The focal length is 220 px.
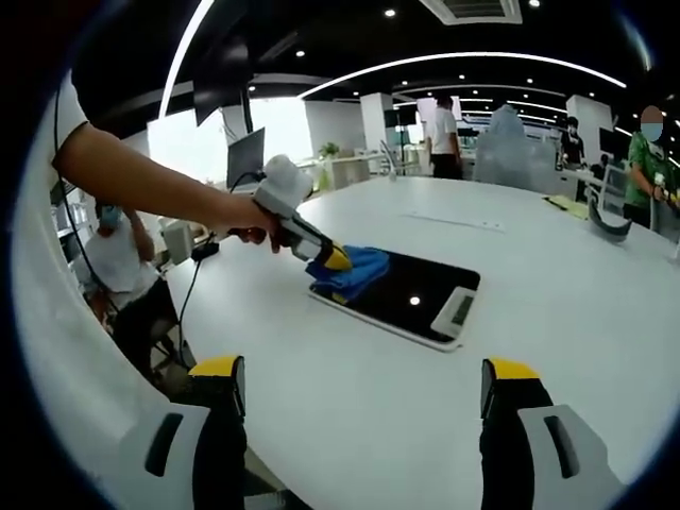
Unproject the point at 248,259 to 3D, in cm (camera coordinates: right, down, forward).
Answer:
(-24.4, 0.1, 48.5)

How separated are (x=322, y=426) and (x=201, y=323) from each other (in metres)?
0.264

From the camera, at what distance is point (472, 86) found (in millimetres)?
3458

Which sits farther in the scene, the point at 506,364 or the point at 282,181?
the point at 282,181

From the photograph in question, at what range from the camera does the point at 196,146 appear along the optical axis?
2.930 meters

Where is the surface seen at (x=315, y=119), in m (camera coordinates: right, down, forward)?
(-0.929, -3.460, 4.726)

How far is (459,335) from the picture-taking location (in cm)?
21.7

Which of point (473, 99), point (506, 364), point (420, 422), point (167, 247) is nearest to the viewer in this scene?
point (506, 364)

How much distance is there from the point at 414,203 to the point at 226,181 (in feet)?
2.907

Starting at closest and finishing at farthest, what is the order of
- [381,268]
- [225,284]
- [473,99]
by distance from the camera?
[381,268], [225,284], [473,99]

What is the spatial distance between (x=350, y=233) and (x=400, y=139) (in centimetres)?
371.0

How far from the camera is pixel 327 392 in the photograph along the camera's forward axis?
18.7cm

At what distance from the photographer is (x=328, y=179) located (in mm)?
3896

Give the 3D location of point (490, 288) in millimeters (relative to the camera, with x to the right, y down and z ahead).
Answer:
(199, 42, 280)

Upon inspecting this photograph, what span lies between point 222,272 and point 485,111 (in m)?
7.078

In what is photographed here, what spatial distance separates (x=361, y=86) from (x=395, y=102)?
1191mm

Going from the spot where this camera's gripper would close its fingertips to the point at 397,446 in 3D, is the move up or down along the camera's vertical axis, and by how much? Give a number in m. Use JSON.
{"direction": "down", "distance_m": 0.095}

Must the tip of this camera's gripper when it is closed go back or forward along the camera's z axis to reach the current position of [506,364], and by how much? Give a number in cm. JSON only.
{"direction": "back", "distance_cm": 4.6}

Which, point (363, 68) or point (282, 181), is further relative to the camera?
point (363, 68)

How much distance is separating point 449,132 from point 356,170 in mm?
2582

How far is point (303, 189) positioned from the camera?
0.284 m

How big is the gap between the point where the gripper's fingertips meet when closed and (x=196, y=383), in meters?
0.098

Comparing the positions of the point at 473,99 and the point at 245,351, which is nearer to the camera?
the point at 245,351

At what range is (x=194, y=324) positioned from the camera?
293 millimetres

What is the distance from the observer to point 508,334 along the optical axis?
20.3 cm

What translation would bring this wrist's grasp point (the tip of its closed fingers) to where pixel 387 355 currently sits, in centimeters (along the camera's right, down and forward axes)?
(2.5, 4.6, 9.1)

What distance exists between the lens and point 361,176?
4.380 meters
